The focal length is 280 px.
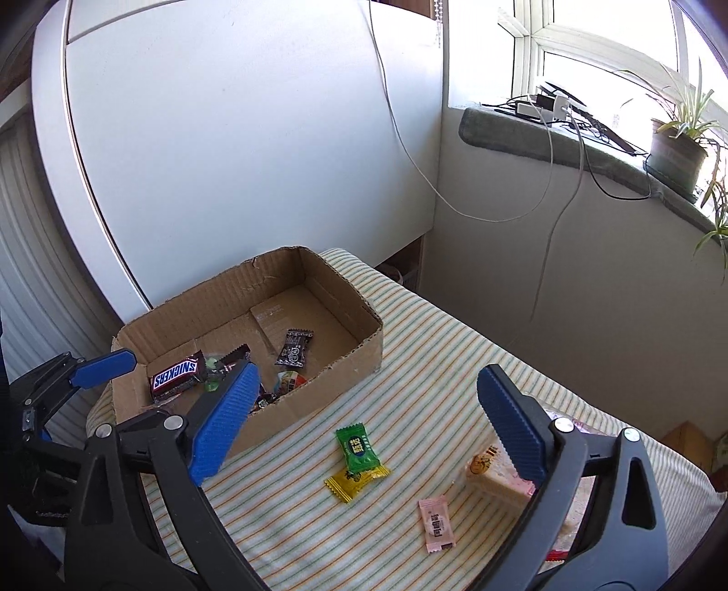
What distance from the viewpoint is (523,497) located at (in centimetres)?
12.7

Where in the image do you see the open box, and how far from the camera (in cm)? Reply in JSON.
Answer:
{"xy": [355, 358], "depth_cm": 21.6}

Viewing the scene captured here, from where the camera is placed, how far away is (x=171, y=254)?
26.4 cm

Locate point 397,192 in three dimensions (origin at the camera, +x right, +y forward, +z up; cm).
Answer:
(6.2, 52.1, 18.7)

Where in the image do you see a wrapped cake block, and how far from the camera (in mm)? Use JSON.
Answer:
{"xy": [495, 477], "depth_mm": 147}

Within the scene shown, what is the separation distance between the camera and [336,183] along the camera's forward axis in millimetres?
406

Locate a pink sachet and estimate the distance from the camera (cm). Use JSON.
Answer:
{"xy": [436, 522], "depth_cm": 15.0}

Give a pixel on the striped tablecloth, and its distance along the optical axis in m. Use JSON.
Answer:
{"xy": [432, 345], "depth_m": 0.282}

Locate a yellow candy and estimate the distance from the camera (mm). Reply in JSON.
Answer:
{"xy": [357, 479], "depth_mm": 178}

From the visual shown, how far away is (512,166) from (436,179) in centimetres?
19.0

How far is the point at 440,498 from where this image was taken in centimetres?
16.7

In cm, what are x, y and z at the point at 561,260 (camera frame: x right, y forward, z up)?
(39.0, 46.0, 5.6)

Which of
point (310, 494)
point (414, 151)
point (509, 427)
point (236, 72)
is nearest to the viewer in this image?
point (509, 427)

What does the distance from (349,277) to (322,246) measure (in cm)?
11.5

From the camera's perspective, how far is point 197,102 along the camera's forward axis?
20.3 centimetres

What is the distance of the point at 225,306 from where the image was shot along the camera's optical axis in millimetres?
299

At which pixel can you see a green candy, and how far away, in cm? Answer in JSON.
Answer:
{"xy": [357, 447], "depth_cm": 19.9}

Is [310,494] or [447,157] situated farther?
[447,157]

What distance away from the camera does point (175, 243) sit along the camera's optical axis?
10.36 inches

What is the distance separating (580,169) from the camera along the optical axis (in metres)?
0.348

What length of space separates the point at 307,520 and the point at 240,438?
8.4 cm

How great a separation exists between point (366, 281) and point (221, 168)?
22.6 cm

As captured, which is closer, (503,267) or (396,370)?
(396,370)
